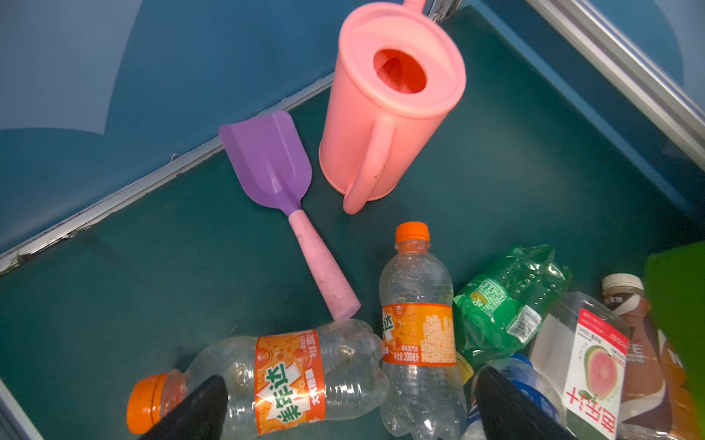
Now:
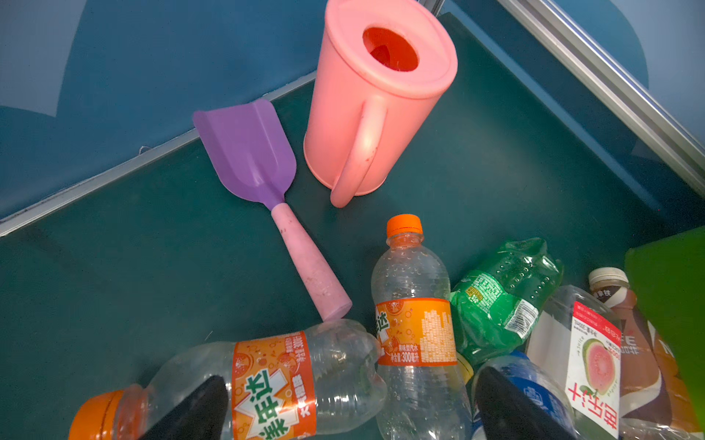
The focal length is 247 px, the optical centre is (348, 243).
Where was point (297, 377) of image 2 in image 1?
[310, 371]
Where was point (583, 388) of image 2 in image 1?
[581, 393]
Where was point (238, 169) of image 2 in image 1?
[259, 177]
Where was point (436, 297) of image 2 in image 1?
[438, 303]
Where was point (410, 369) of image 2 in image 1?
[411, 367]
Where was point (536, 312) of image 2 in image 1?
[539, 318]
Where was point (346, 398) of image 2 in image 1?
[351, 390]
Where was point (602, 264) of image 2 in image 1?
[617, 270]
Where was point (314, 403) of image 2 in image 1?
[323, 393]
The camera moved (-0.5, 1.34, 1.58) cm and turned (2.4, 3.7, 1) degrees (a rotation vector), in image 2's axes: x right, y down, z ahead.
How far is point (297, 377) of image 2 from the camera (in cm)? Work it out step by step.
Match in image 1: (310, 371)
Lens distortion: small, but non-square pixels can throw off triangulation
Depth by eye ≈ 13.4 cm
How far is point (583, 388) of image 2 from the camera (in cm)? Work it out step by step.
Match in image 1: (581, 393)
Lens distortion: small, but non-square pixels can throw off triangulation
Depth by eye ≈ 20.3 cm
